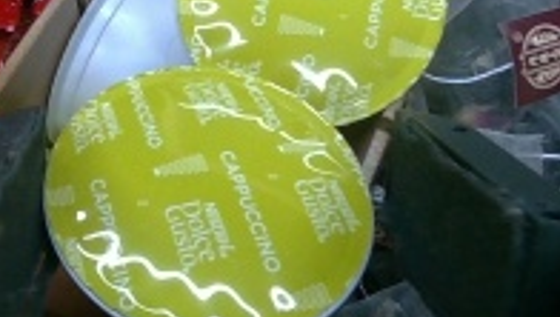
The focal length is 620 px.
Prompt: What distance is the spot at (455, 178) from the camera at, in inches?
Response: 3.3 in

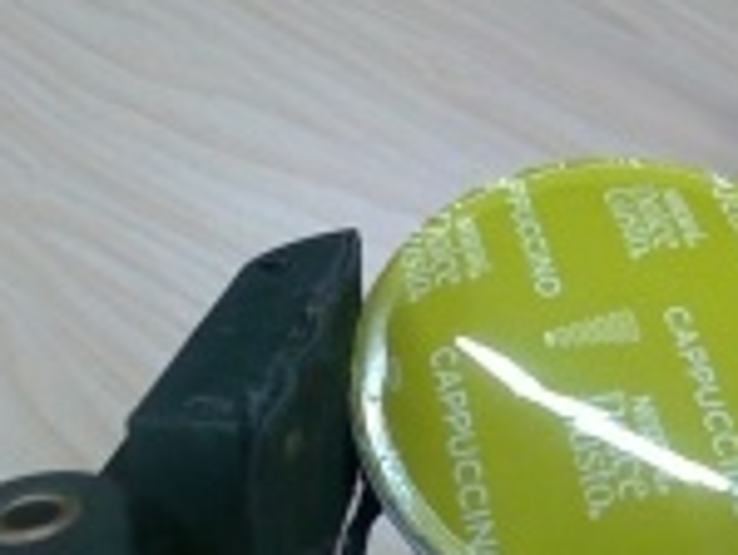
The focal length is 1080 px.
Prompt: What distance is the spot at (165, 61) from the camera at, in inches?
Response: 15.0 in

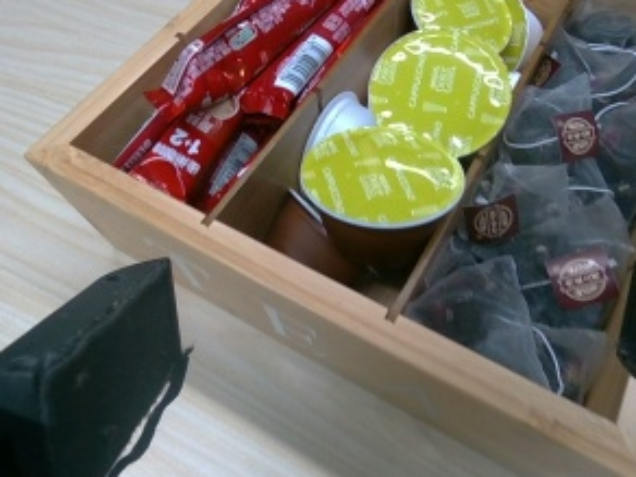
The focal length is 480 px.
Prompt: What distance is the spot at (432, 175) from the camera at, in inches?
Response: 5.9 in

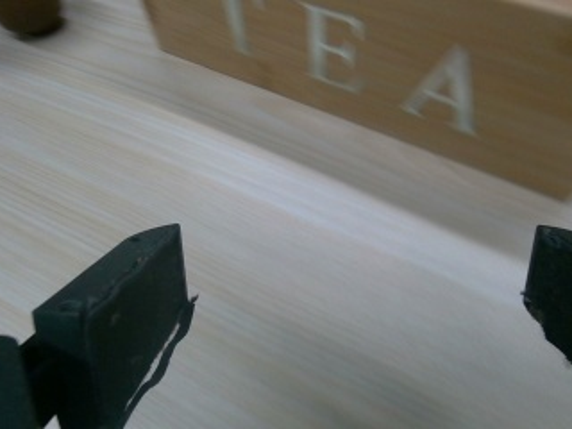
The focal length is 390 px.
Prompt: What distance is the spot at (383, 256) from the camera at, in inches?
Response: 6.0 in

